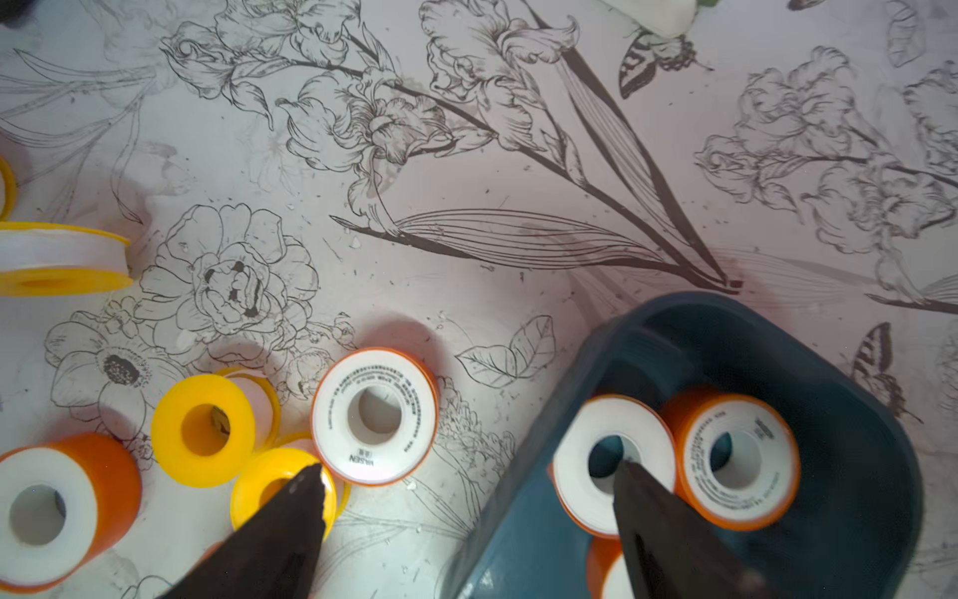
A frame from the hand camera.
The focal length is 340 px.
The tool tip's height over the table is 12.2 centimeters.
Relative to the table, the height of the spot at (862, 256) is 0.0 centimeters.
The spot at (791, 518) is 2.7 centimeters above the table.
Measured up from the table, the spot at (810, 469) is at 2.9 centimeters.
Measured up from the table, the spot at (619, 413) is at 3.2 centimeters.
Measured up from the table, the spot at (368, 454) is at 2.6 centimeters.
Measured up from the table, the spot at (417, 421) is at 2.7 centimeters.
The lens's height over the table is 22.0 centimeters.
